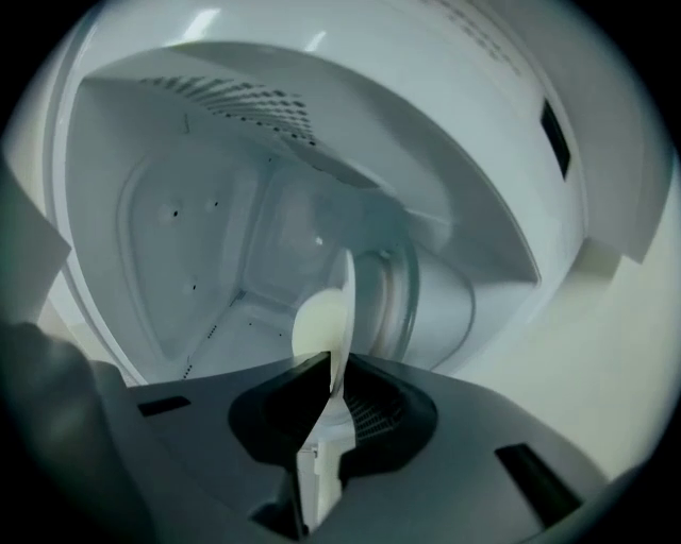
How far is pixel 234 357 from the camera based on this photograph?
215 millimetres

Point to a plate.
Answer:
[346,284]

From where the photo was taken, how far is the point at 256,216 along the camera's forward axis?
24.8 centimetres

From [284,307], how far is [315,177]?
10.57 inches

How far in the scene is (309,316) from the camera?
0.13m

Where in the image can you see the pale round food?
(318, 325)

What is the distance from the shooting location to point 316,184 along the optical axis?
235 millimetres

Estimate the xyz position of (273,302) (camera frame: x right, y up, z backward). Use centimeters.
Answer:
(-15.0, -6.8, -33.6)

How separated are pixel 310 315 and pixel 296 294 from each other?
0.22 metres

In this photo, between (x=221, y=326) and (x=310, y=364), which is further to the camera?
(x=221, y=326)

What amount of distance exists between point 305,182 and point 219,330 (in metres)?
0.29

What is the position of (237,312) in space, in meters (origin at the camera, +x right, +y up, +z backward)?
(-0.208, -0.083, -0.283)

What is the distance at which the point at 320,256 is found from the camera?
0.962ft

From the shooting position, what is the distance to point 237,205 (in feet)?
0.64

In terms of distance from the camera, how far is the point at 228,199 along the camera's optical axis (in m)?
0.17

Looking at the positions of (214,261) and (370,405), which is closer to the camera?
(370,405)

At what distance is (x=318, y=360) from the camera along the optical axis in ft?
0.30

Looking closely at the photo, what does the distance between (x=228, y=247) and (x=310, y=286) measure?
167 mm

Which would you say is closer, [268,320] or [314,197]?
[314,197]
